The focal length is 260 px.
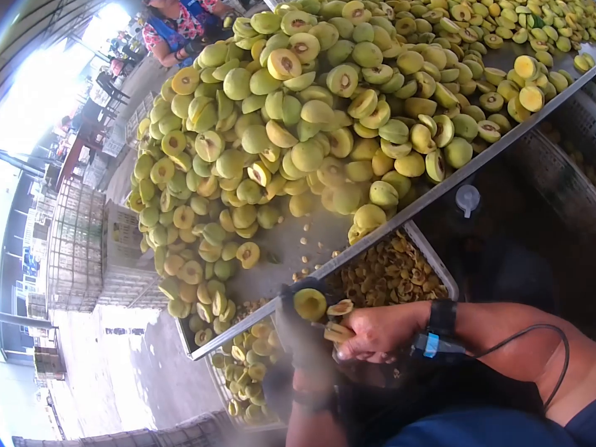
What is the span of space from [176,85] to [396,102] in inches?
17.71

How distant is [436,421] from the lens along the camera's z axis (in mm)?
234

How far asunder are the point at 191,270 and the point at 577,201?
114.6 cm

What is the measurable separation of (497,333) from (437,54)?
531mm

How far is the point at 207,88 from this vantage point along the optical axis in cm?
44.2

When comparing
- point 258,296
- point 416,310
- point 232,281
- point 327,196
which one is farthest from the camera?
point 232,281

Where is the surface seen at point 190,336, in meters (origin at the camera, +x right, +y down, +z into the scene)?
(-0.308, 0.299, 0.616)

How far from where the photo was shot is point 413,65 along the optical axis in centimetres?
39.1

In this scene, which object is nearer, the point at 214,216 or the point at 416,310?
the point at 416,310

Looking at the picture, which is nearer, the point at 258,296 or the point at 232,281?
the point at 258,296

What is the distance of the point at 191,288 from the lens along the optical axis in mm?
629

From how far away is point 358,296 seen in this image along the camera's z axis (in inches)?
27.17

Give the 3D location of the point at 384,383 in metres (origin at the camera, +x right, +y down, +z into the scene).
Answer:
(0.262, 0.521, 0.681)

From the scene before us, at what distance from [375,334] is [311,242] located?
28.3 cm

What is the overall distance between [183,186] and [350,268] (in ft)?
1.689

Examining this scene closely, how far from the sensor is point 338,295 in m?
0.727

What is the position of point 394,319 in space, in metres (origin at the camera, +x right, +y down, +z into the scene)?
(0.121, 0.124, 0.297)

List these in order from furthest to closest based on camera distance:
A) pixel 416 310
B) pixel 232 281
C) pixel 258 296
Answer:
pixel 232 281 → pixel 258 296 → pixel 416 310

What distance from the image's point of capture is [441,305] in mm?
278

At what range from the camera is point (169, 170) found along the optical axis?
21.53 inches

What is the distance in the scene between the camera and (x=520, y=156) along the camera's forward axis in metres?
0.542

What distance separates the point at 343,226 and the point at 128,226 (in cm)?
107.4
